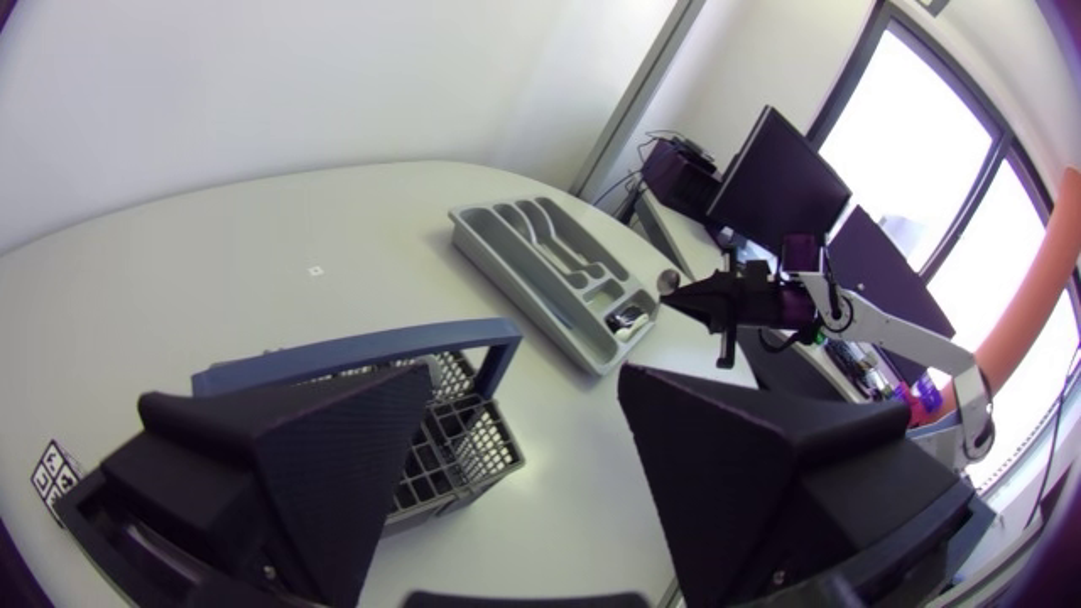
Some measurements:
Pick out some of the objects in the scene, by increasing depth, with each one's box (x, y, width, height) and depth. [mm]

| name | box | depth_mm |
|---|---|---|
| gray dishwasher cutlery basket | [193, 318, 331, 217] | 266 |
| gray cutlery tray | [449, 198, 208, 177] | 633 |
| black computer monitor | [706, 106, 145, 149] | 1129 |

